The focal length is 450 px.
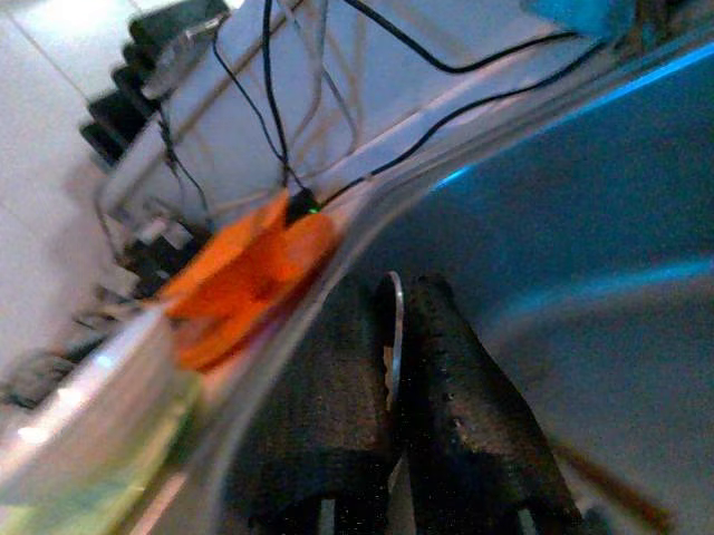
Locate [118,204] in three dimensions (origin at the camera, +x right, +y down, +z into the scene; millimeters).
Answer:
(-462, -115, 859)

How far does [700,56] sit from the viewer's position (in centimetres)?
27.0

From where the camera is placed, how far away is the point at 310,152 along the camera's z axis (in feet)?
1.884

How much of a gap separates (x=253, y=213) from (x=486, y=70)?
299 mm

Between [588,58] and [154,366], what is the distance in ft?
1.328

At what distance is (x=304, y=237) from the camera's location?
472 millimetres

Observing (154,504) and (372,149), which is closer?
(154,504)

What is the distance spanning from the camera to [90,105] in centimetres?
75.4

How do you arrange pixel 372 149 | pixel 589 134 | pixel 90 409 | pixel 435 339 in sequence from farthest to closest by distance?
pixel 372 149, pixel 589 134, pixel 90 409, pixel 435 339

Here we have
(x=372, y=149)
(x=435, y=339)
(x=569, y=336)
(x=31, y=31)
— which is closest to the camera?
(x=435, y=339)

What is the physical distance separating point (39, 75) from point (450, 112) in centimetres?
85.5

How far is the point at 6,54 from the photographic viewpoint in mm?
842

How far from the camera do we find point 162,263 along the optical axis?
74.0 centimetres

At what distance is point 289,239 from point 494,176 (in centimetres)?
22.5

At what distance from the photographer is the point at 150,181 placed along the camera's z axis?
0.782m

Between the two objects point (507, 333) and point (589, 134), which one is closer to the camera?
point (589, 134)

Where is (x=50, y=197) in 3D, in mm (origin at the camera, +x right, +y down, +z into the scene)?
(-575, -124, 831)

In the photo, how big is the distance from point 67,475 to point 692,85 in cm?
45.6

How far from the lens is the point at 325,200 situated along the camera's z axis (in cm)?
58.0

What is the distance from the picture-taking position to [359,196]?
50.8 cm

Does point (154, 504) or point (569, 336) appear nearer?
point (154, 504)

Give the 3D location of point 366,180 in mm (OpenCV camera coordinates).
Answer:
(11, -98, 522)
